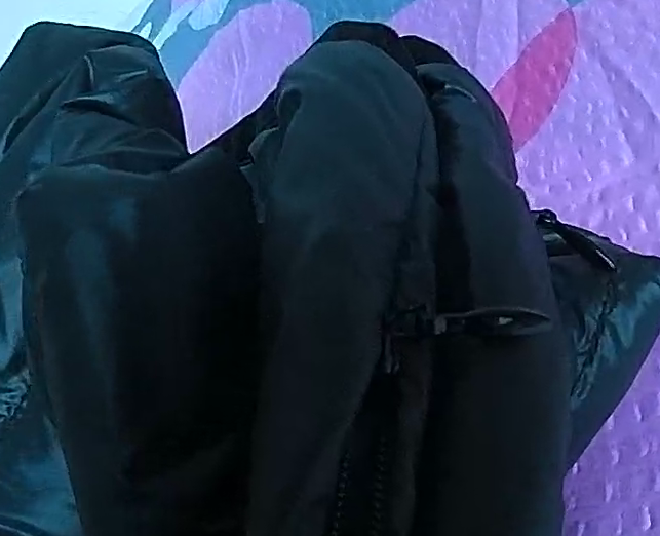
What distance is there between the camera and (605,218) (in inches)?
5.65

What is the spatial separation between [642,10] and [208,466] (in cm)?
17.1

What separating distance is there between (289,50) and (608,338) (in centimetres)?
24.7

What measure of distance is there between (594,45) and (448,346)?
0.430 ft

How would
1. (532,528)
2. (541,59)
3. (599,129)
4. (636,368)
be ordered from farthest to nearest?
1. (541,59)
2. (599,129)
3. (636,368)
4. (532,528)

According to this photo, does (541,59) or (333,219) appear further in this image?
(541,59)

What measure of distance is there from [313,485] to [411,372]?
0.02m

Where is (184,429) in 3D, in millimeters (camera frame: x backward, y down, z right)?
(-88, 23, -21)

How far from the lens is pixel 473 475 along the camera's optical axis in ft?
0.25

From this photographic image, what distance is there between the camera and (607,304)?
0.11 metres

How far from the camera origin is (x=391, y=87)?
4.27 inches

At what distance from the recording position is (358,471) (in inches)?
3.05

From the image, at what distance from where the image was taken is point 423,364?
0.272ft

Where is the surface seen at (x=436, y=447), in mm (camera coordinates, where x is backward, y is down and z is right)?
(-79, 23, 14)

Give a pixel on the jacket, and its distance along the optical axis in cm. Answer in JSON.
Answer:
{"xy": [273, 424], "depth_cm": 7.9}

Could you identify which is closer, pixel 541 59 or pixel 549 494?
pixel 549 494

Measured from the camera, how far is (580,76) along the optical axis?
0.549ft

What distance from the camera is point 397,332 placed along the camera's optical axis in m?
0.08
